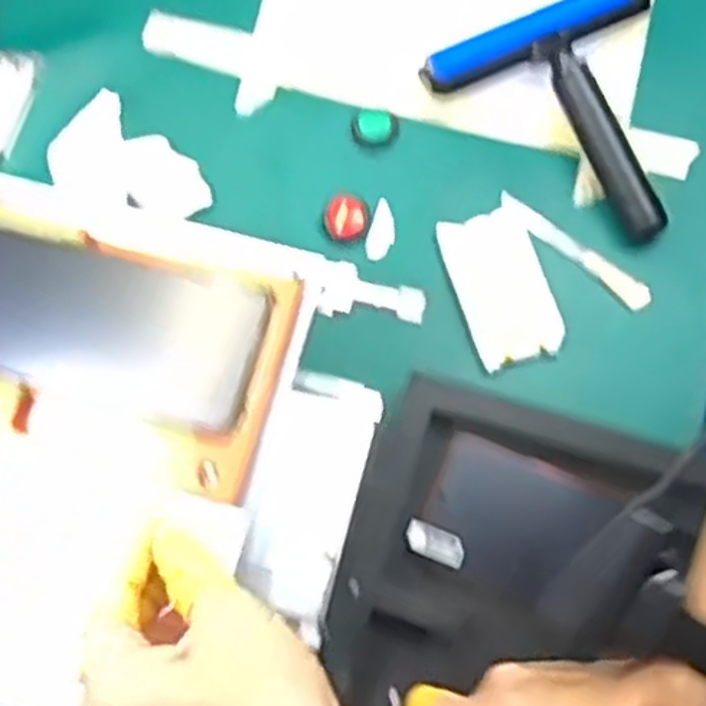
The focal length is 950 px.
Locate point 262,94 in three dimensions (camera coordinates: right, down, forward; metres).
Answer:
(-0.061, -0.176, 0.634)

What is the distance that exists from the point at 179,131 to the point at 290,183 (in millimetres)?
82

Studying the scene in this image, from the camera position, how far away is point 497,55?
60.0cm

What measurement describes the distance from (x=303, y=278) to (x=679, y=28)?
36.5 centimetres

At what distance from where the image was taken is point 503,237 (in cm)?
60.4

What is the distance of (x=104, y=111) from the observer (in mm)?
627

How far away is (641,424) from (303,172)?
0.266 m

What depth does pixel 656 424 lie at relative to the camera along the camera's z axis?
0.562 meters

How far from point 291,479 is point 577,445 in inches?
6.64

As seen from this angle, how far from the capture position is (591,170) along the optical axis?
600 millimetres

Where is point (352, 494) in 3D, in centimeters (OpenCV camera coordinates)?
(0.1, 7.1, 50.2)

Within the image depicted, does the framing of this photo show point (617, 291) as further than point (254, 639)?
Yes

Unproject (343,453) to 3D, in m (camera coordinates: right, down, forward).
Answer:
(-0.004, 0.051, 0.510)

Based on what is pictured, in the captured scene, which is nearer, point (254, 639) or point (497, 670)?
point (254, 639)

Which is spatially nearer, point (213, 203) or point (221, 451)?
point (221, 451)

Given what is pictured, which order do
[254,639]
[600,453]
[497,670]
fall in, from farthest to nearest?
[600,453], [497,670], [254,639]

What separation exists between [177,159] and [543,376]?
27.3cm

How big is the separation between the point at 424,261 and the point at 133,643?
1.085 feet

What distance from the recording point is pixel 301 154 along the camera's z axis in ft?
2.040

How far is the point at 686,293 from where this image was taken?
590 millimetres

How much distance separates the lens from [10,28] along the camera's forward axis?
0.654 metres

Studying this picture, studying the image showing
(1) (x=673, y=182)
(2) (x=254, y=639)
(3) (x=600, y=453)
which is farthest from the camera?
(1) (x=673, y=182)

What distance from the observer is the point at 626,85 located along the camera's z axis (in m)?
0.617
